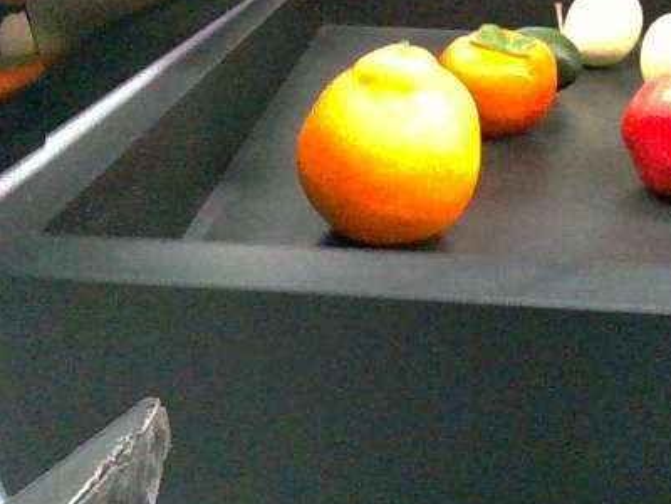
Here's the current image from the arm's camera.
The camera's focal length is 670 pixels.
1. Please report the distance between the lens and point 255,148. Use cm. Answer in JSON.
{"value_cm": 45.2}
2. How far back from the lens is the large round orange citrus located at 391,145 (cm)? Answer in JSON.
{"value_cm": 28.2}
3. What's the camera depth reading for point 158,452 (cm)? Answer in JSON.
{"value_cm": 9.6}
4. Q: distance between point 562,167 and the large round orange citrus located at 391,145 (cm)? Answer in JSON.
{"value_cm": 19.4}
